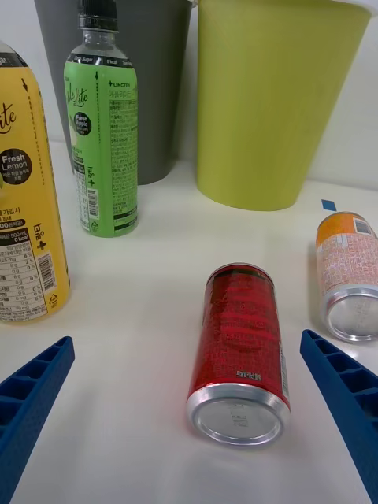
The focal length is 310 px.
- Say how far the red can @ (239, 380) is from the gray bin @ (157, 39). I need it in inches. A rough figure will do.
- 15 inches or so.
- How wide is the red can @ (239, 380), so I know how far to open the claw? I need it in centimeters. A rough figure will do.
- It measures about 5 centimeters.
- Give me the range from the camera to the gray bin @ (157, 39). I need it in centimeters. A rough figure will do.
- About 36 centimeters from the camera.
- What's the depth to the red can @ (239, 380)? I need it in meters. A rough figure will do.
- Its depth is about 0.14 meters.
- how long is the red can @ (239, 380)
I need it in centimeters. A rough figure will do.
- Roughly 11 centimeters at its longest.
